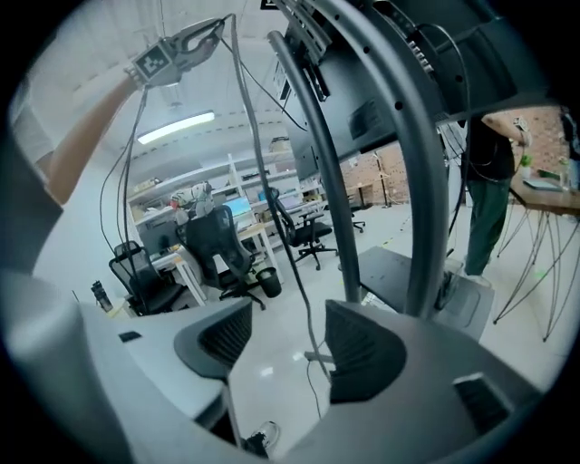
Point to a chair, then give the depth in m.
x=217, y=239, 1.10 meters

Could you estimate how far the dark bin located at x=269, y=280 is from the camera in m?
~1.36 meters.

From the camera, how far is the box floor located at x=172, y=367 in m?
I don't see the box floor anywhere in the frame.

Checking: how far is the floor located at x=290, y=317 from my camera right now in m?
~1.07 meters.

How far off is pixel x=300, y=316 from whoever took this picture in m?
~1.05 meters.

